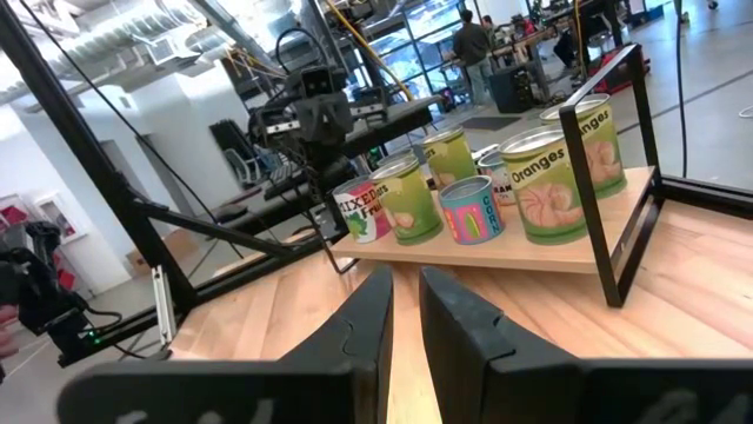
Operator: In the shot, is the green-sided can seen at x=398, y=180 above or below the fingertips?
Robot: above
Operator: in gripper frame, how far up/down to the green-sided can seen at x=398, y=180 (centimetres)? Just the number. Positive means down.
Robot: 7.1
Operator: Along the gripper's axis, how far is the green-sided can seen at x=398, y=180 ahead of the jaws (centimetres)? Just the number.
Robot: 36.1
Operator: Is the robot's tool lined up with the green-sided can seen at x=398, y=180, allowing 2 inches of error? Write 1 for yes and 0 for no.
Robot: 0
